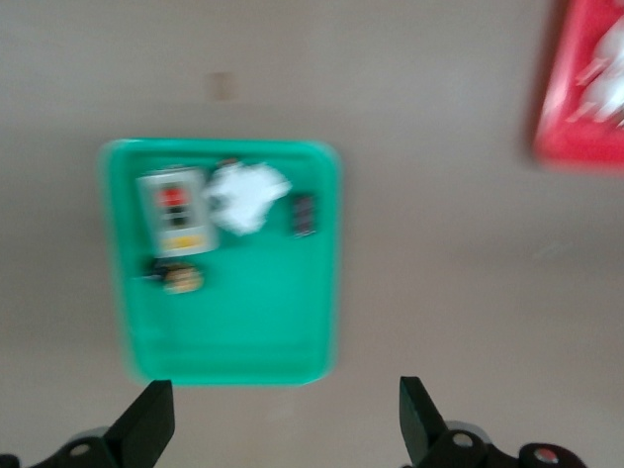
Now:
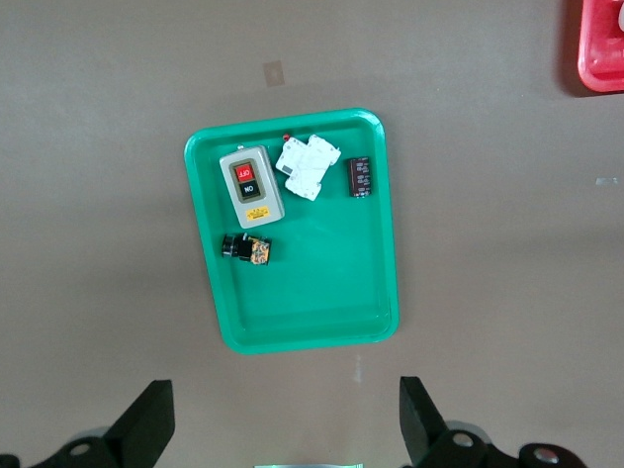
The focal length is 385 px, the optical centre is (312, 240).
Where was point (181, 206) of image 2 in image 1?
[97, 218]
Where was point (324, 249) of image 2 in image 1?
[257, 285]
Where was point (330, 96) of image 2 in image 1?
[283, 122]
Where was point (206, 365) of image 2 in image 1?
[112, 392]
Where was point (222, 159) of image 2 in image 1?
[149, 176]
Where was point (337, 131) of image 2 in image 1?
[285, 162]
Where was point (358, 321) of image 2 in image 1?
[285, 361]
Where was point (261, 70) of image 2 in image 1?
[207, 80]
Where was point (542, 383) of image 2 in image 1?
hidden
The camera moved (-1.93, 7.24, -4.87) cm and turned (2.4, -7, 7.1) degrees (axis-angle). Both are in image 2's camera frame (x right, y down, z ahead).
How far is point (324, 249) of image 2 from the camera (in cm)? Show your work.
Match in image 1: (257, 285)
Lens distortion: small
Corrected for the turn = (257, 285) rotated by (-2.4, 7, -7.1) degrees = (311, 304)
Parallax in y = 304 - 249 = 55 px
Pixels from centre = 304 - 240 = 64 px
Depth = (focal length · move down - pixels from centre · move ahead) / parallax = (385 · 7.24 - 64 · (-4.87)) / 55 = (2787.4 - (-311.68)) / 55 = 3099.08 / 55 = 56.3 cm
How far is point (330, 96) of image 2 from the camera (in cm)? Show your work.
Match in image 1: (283, 122)
Lens distortion: small
Corrected for the turn = (283, 122) rotated by (-2.4, 7, -7.1) degrees = (317, 141)
Parallax in y = 141 - 96 = 45 px
Pixels from centre = 141 - 240 = -99 px
Depth = (focal length · move down - pixels from centre · move ahead) / parallax = (385 · 7.24 - (-99) · (-4.87)) / 45 = (2787.4 - 482.13) / 45 = 2305.27 / 45 = 51.2 cm
